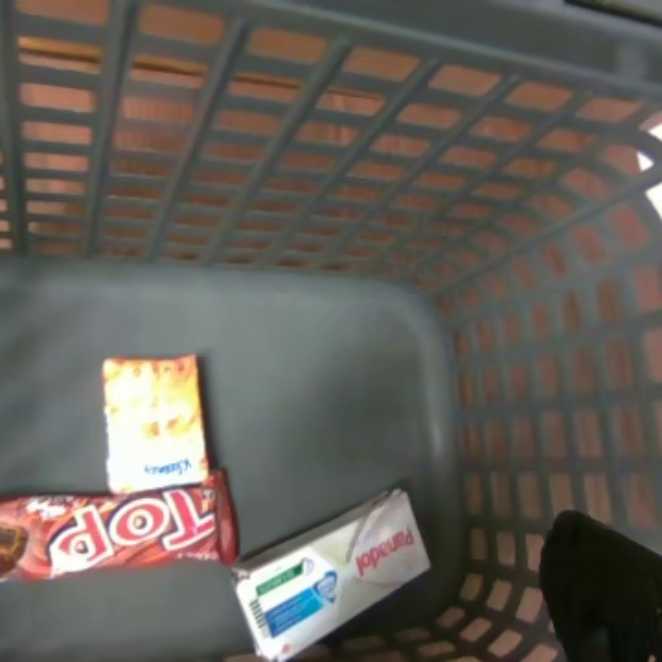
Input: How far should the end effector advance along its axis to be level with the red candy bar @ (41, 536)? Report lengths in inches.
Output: 6.4 in
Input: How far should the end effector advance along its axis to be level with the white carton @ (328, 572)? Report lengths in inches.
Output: 6.9 in
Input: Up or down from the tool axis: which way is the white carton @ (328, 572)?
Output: down
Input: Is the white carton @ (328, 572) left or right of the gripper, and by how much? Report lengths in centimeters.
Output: right: 4.1 cm
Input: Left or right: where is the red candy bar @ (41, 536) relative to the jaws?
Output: left
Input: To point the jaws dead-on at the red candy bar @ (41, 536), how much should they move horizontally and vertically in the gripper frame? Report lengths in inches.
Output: left: 4.4 in, then down: 6.4 in
